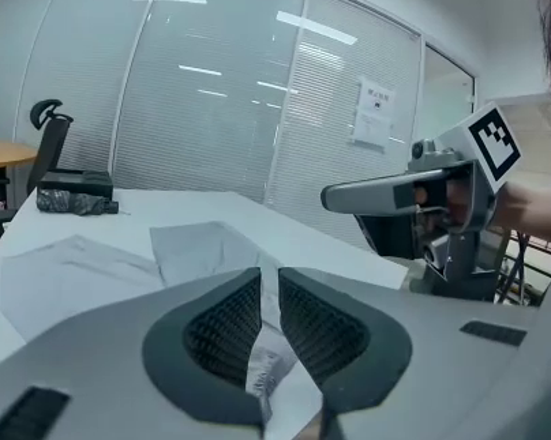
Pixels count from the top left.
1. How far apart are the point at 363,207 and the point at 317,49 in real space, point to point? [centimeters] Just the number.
142.9
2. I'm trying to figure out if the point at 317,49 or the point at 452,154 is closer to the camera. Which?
point at 452,154
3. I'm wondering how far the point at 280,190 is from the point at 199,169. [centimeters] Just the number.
54.5
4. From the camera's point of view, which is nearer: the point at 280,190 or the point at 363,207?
point at 363,207
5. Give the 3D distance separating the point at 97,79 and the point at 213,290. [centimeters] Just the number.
166.4
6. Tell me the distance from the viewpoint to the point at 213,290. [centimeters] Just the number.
9.9
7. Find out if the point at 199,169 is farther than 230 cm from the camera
No.
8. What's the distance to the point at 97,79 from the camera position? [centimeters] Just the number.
88.0
